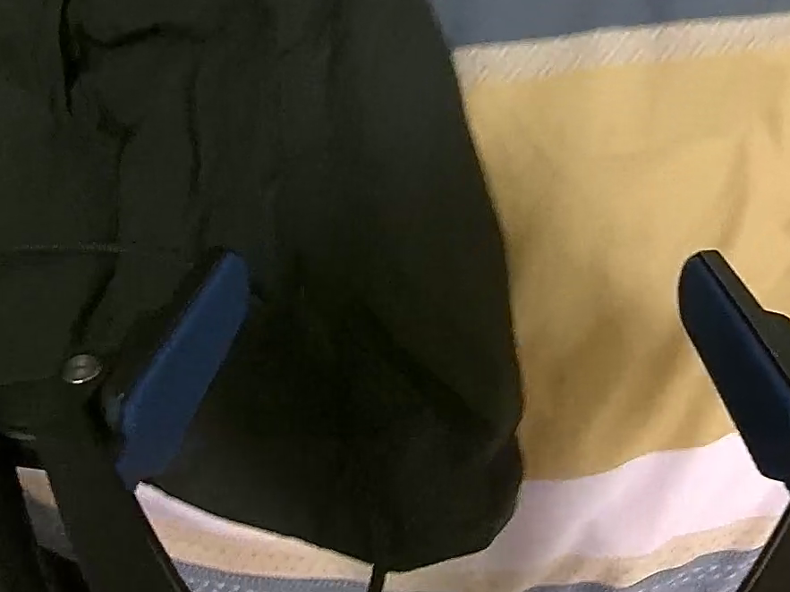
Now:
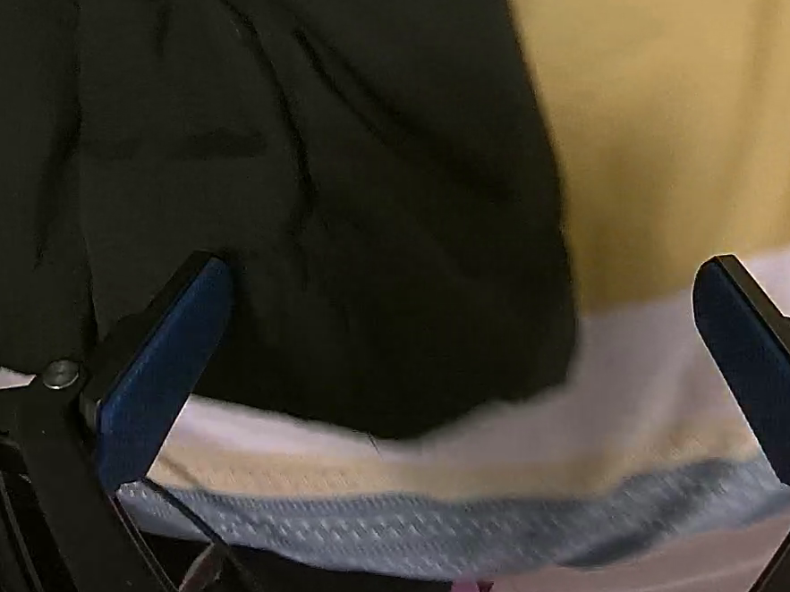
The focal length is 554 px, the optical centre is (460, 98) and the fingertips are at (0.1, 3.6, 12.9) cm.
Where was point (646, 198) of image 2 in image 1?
[579, 408]
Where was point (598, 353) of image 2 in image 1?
[525, 506]
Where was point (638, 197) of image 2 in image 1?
[573, 407]
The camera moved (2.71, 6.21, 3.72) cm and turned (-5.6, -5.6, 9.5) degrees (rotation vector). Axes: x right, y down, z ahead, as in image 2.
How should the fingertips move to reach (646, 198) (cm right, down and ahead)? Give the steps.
Same point in image 1: (579, 408)
Lens distortion: too large to triangulate
Depth by eye ≈ 14.4 cm
Right of the camera ≈ 5.1 cm
Down from the camera ≈ 2.7 cm
From the fingertips = (right, down, depth) - fingertips = (5.1, 2.7, 14.4) - (0.1, 3.6, 12.9) = (5.0, -0.9, 1.5) cm
Between the fingers? no
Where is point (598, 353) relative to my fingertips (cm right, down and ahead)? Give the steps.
Same point in image 1: (525, 506)
Lens distortion: too large to triangulate
Depth by eye ≈ 14.3 cm
Right of the camera ≈ 4.0 cm
Down from the camera ≈ 7.3 cm
From the fingertips = (right, down, depth) - fingertips = (4.0, 7.3, 14.3) - (0.1, 3.6, 12.9) = (3.9, 3.7, 1.4) cm
Between the fingers? no
